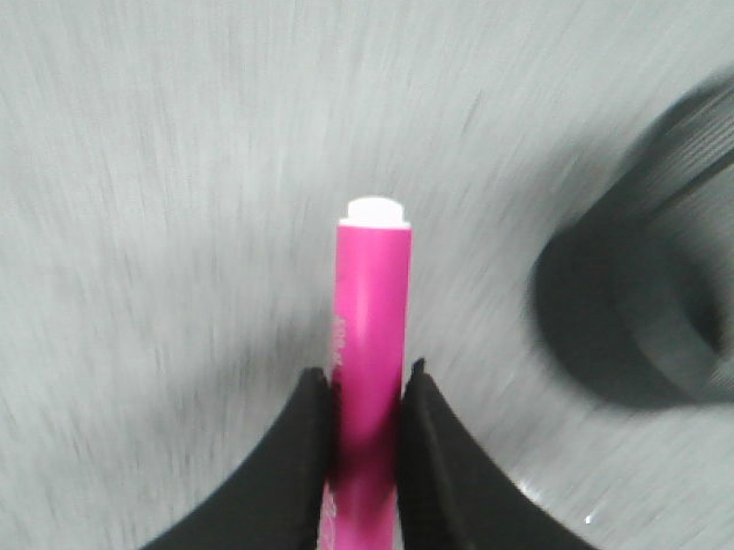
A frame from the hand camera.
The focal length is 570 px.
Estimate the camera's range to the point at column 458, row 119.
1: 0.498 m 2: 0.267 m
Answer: 2: 0.267 m
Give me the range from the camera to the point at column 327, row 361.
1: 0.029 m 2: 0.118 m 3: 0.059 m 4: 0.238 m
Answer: 4: 0.238 m
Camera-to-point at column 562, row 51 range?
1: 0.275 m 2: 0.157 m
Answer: 1: 0.275 m
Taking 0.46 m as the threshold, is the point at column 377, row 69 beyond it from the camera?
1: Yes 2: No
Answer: 2: No
